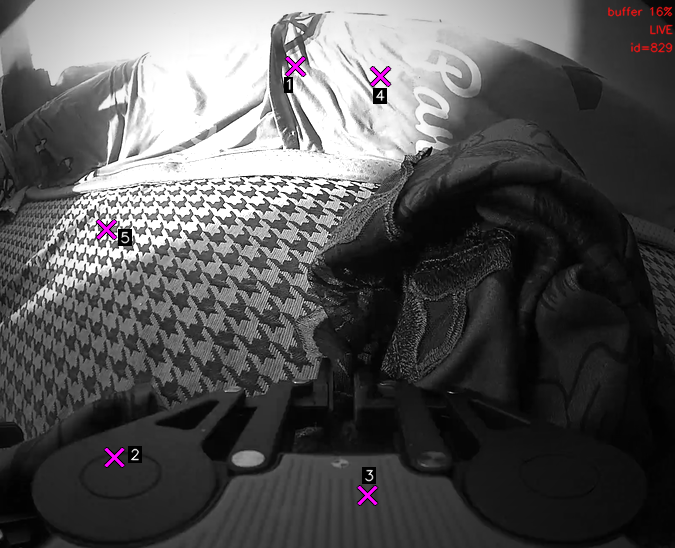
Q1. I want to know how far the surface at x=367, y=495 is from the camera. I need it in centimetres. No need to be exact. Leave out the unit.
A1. 5

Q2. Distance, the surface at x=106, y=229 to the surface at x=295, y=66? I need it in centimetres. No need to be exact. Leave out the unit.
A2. 27

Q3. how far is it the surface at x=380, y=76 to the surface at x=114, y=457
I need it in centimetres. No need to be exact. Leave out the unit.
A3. 34

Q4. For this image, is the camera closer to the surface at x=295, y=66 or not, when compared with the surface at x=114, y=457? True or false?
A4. false

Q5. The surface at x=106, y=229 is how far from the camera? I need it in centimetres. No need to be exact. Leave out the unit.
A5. 28

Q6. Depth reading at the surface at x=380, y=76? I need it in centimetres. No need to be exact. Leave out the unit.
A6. 26

